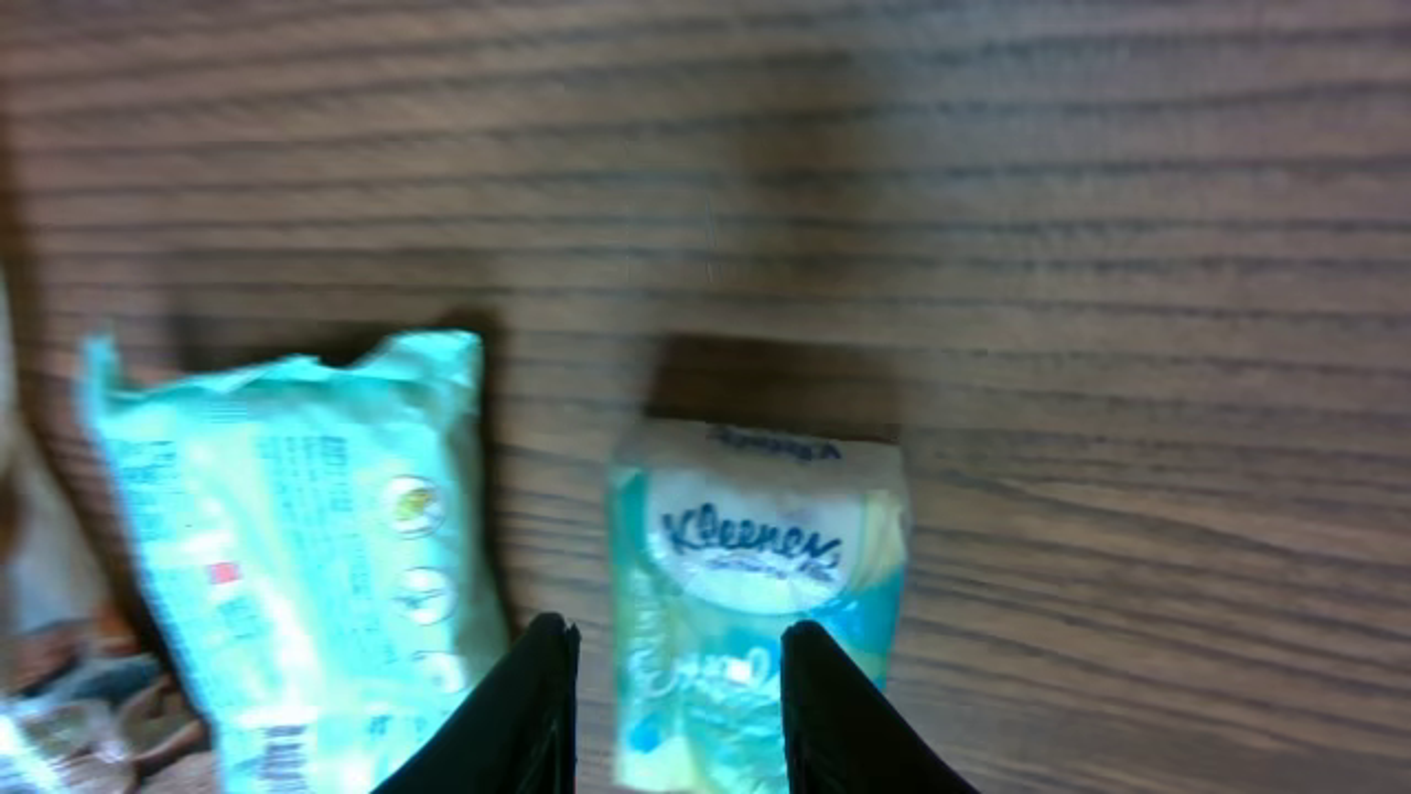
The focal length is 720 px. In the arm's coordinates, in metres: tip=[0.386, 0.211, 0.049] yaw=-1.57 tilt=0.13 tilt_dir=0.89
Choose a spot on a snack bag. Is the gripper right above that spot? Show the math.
Snack bag: pixel (100, 726)
Going straight down, the gripper lands at: (715, 549)
Error right in the image ≈ -0.145 m
Error up in the image ≈ -0.065 m
Image right, in the arm's axes = (cos(yaw), sin(yaw)) = (cos(-1.57), sin(-1.57)) = (0.001, -1.000)
Image up, in the arm's axes = (-sin(yaw), cos(yaw)) = (1.000, 0.001)
Move = error right × image right + error up × image up = -0.145 × (0.001, -1.000) + (-0.065) × (1.000, 0.001) = (-0.065, 0.145) m
Target = tip + move = (0.386, 0.211) + (-0.065, 0.145) = (0.321, 0.356) m
Distance to move = √((-0.065)² + 0.145²) = 0.159 m
Lined up (within 0.02 m)? 0.159 ≥ 0.02, so no
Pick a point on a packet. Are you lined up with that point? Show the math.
Packet: pixel (296, 464)
Going straight down, the gripper lands at: (715, 549)
Error right in the image ≈ -0.077 m
Error up in the image ≈ 0.009 m
Image right, in the arm's axes = (cos(yaw), sin(yaw)) = (cos(-1.57), sin(-1.57)) = (0.001, -1.000)
Image up, in the arm's axes = (-sin(yaw), cos(yaw)) = (1.000, 0.001)
Move = error right × image right + error up × image up = -0.077 × (0.001, -1.000) + 0.009 × (1.000, 0.001) = (0.009, 0.077) m
Target = tip + move = (0.386, 0.211) + (0.009, 0.077) = (0.395, 0.288) m
Distance to move = √(0.009² + 0.077²) = 0.078 m
Lined up (within 0.02 m)? 0.078 ≥ 0.02, so no
